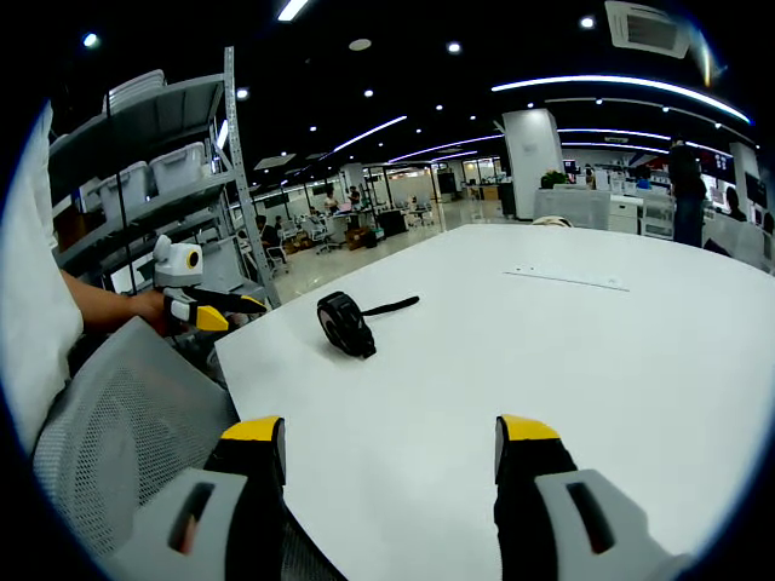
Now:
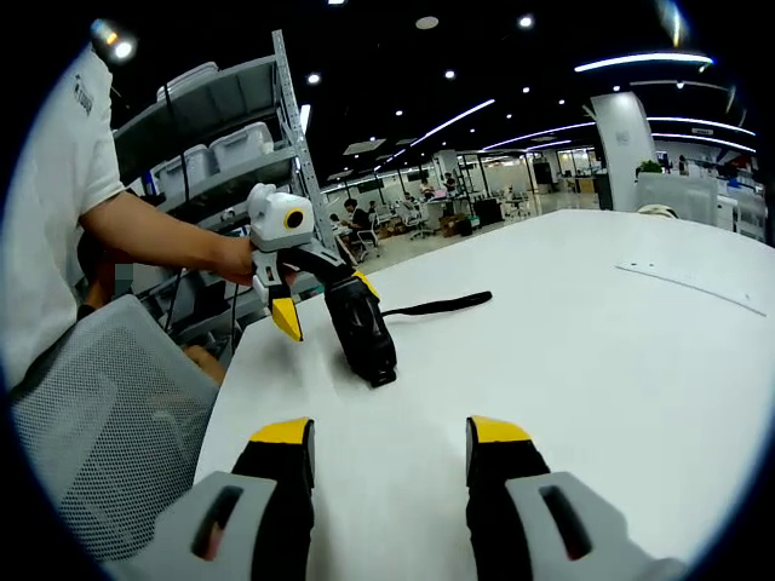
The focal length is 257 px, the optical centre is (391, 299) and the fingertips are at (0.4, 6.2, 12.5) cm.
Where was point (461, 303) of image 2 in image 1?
[401, 306]
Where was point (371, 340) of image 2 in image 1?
[359, 333]
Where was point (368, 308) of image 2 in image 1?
[356, 310]
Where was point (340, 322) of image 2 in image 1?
[340, 323]
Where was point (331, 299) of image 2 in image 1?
[328, 307]
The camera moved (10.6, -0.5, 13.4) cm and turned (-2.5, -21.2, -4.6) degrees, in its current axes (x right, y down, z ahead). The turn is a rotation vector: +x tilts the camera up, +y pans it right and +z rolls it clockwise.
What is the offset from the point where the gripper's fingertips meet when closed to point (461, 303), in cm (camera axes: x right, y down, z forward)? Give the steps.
Same point in image 1: (401, 306)
Lens distortion: small
With the camera's turn undone = (401, 306) rotated by (2.5, 21.2, 4.6) degrees = (502, 300)
Parallax in x = 502 - 461 = 41 px
Pixels from centre = 502 - 391 = 111 px
Depth = (focal length * move right - pixels from centre * move ahead) / parallax = (257 * 10.6 - 111 * 13.4) / 41 = (2724.2 - 1487.4) / 41 = 1236.8 / 41 = 30.2 cm
Right of the camera ~ 8.6 cm
Down from the camera ~ 0.4 cm
Offset = (right, down, depth) - fingertips = (8.6, 0.4, 30.2) - (0.4, 6.2, 12.5) = (8.2, -5.8, 17.7) cm
Would closing now pinch that exact spot? no
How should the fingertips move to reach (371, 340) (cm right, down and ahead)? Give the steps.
Same point in image 1: (359, 333)
Lens distortion: small
With the camera's turn undone = (359, 333) rotated by (2.5, 21.2, 4.6) degrees = (453, 323)
Parallax in x = 453 - 371 = 82 px
Pixels from centre = 453 - 391 = 62 px
Depth = (focal length * move right - pixels from centre * move ahead) / parallax = (257 * 10.6 - 62 * 13.4) / 82 = (2724.2 - 830.8) / 82 = 1893.4 / 82 = 23.1 cm
Right of the camera = (x - centre x) * depth / focal length = (371 - 391) * 23.1 / 257 = -1.8 cm
Down from the camera = (y - centre y) * depth / focal length = (340 - 299) * 23.1 / 257 = 3.7 cm
Offset = (right, down, depth) - fingertips = (-1.8, 3.7, 23.1) - (0.4, 6.2, 12.5) = (-2.2, -2.5, 10.6) cm
Would closing now pinch that exact spot? no
